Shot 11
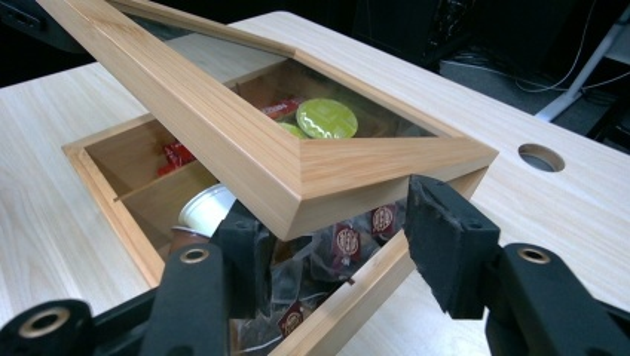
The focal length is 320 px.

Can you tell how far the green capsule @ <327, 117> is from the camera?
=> 28 cm
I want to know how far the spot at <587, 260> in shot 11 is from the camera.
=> 28 cm
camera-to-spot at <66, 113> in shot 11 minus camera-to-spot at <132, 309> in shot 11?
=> 33 cm
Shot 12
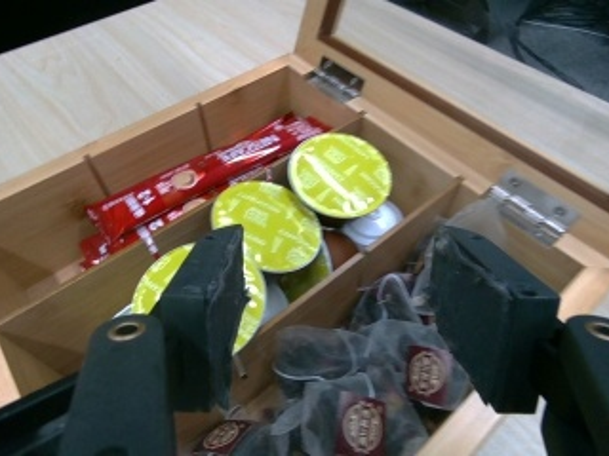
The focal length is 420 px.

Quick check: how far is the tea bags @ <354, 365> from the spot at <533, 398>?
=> 10 cm
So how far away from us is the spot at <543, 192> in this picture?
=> 20 cm
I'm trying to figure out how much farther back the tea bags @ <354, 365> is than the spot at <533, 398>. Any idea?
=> 9 cm
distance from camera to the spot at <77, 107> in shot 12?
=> 37 cm
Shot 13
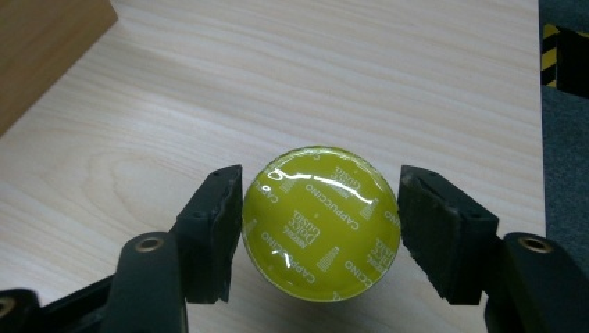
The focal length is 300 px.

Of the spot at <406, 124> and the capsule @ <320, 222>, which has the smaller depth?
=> the capsule @ <320, 222>
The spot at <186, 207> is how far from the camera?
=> 7 cm
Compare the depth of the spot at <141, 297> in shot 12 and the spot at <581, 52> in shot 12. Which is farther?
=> the spot at <581, 52> in shot 12
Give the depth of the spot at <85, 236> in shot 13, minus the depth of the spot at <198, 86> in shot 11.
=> 3 cm
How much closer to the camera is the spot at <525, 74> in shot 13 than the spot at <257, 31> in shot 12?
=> 25 cm
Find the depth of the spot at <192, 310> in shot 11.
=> 5 cm
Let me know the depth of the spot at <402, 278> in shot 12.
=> 19 cm
